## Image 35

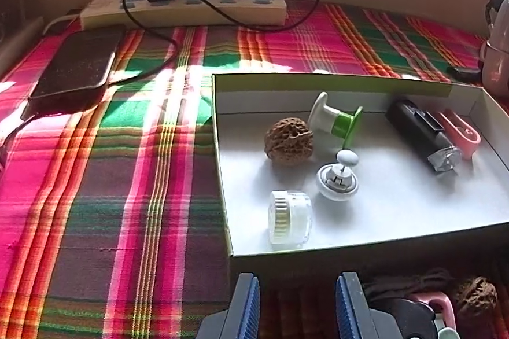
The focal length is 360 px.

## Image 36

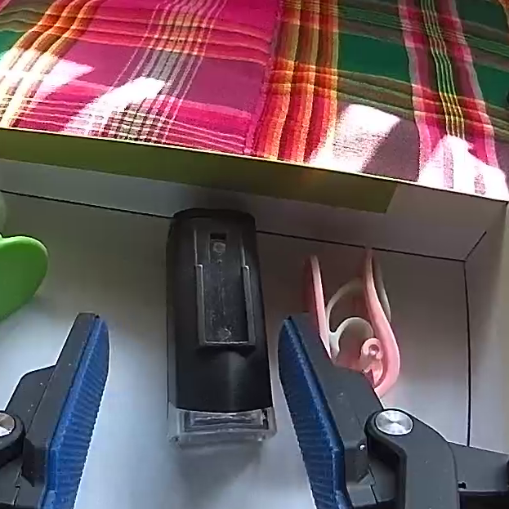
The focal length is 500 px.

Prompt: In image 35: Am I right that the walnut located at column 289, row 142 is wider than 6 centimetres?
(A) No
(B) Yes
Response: A

